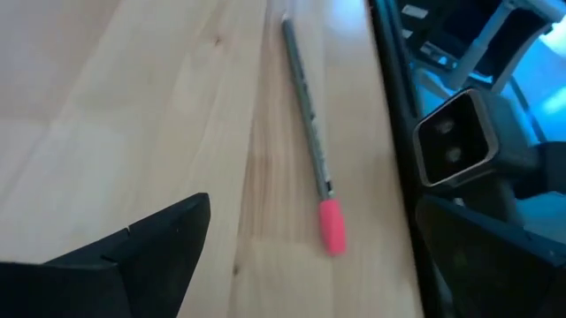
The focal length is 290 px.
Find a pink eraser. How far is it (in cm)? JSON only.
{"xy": [332, 228], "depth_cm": 14.1}
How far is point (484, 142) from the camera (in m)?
0.133
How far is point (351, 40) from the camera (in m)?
0.238
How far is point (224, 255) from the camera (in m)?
0.128
